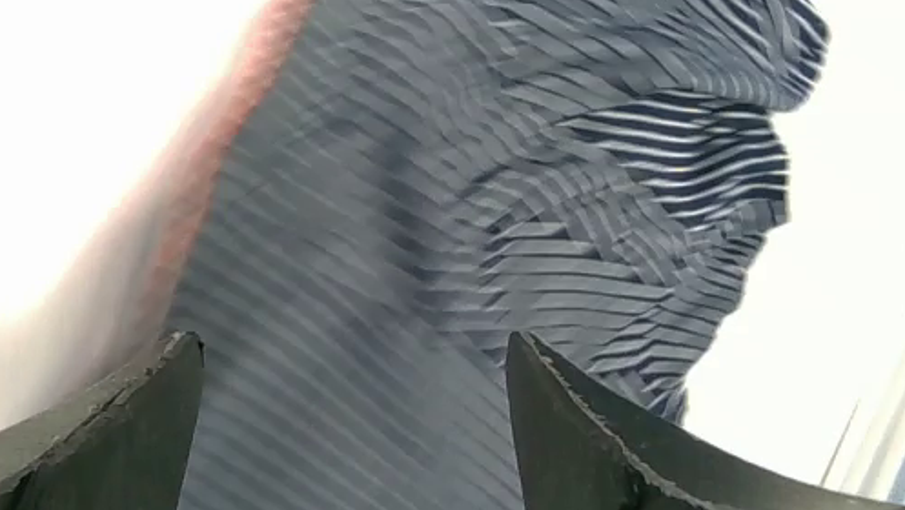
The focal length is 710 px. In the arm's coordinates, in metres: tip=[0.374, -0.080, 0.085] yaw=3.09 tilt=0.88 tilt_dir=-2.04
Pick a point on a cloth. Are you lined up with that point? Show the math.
Cloth: pixel (530, 150)
Spot straight below the gripper: (255, 294)
Gap right in the picture ≈ 0.104 m
Gap up in the picture ≈ 0.046 m
Picture right, in the arm's axes = (cos(yaw), sin(yaw)) = (cos(3.09), sin(3.09)) = (-0.999, 0.052)
Picture up, in the arm's axes = (-sin(yaw), cos(yaw)) = (-0.052, -0.999)
Move = gap right × picture right + gap up × picture up = 0.104 × (-0.999, 0.052) + 0.046 × (-0.052, -0.999) = (-0.106, -0.041) m
Target = tip + move = (0.374, -0.080) + (-0.106, -0.041) = (0.268, -0.121) m
Distance to move = √((-0.106)² + (-0.041)²) = 0.114 m
Lined up (within 0.02 m)? 0.114 ≥ 0.02, so no
